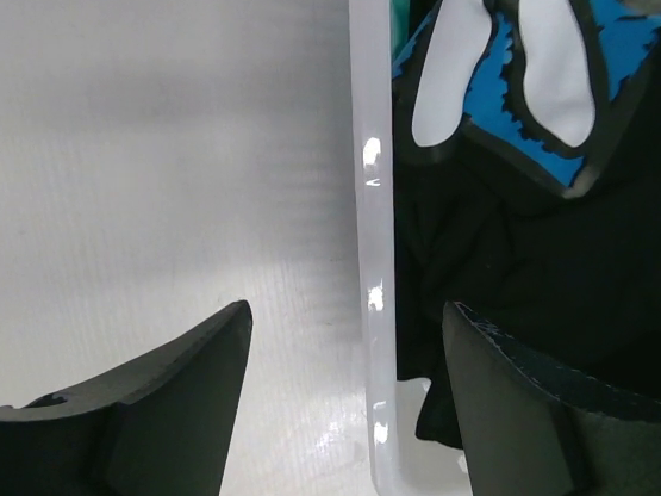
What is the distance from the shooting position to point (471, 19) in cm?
17.5

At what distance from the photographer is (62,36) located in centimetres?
22.5

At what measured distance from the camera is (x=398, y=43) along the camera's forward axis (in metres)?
0.198

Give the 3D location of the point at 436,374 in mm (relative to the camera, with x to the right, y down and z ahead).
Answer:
(51, 61, 223)

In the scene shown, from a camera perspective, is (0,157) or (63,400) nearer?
(63,400)

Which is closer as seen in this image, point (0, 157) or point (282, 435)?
point (0, 157)

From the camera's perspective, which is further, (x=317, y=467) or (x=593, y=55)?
(x=317, y=467)

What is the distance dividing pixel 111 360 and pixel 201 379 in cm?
20.8

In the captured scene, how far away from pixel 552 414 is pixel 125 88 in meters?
0.240

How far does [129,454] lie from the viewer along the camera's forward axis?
2.73 inches

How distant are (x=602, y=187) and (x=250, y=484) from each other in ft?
0.951

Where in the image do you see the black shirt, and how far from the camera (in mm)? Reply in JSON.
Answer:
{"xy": [562, 273], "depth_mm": 207}

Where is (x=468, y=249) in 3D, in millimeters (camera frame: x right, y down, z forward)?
(61, 1, 204)

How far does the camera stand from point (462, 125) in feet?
0.618

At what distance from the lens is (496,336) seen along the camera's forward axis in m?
0.109

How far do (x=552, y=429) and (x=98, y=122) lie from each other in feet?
0.803

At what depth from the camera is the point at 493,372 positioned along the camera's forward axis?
95 mm

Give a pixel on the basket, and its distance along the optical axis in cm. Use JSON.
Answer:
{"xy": [369, 202], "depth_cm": 17.2}

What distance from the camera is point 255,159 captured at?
10.18 inches
